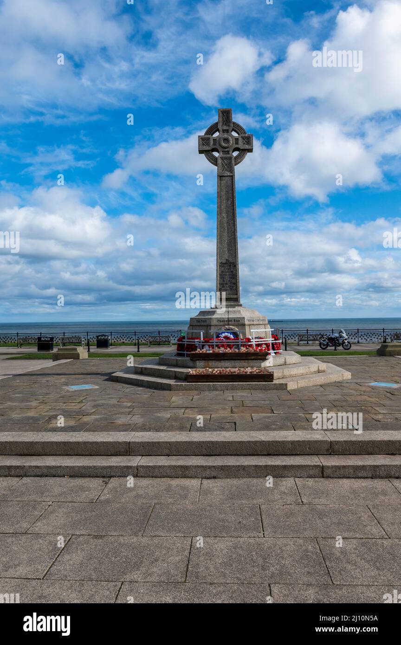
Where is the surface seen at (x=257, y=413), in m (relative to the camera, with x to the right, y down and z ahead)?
(1.04, 1.66, 7.46)

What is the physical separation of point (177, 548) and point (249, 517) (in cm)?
90

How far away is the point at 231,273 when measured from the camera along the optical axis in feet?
47.5

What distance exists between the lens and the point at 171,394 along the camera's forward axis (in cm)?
956

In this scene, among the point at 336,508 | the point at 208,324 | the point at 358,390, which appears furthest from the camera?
the point at 208,324

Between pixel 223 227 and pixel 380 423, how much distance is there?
31.8 feet

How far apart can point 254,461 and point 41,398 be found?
19.0 ft

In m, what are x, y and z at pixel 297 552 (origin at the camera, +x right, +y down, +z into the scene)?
(0.85, 2.02, 3.58)

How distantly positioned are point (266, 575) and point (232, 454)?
2.49 m

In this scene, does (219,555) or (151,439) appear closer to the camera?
(219,555)

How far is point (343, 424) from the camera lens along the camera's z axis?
6.53 metres

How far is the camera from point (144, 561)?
3488mm

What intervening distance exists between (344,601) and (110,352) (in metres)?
22.6

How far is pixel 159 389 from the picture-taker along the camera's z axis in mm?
10422

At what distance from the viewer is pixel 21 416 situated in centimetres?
754

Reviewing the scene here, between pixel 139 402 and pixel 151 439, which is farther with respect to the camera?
pixel 139 402

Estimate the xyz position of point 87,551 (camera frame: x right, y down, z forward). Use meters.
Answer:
(-1.01, 2.05, 3.64)

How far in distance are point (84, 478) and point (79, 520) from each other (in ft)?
4.18

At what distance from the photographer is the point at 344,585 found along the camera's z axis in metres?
3.14

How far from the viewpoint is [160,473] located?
5406 mm

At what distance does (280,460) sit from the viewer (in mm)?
5520

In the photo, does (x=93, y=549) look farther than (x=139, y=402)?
No
